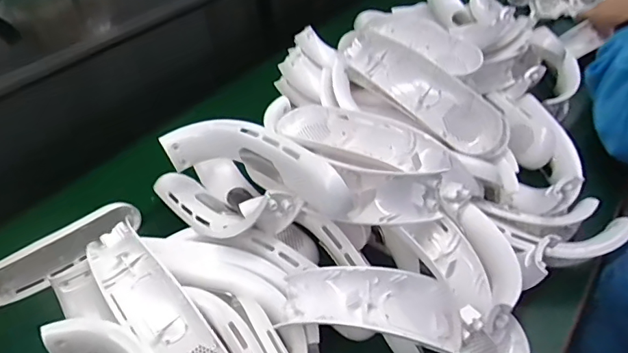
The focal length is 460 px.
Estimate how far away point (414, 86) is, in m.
0.44
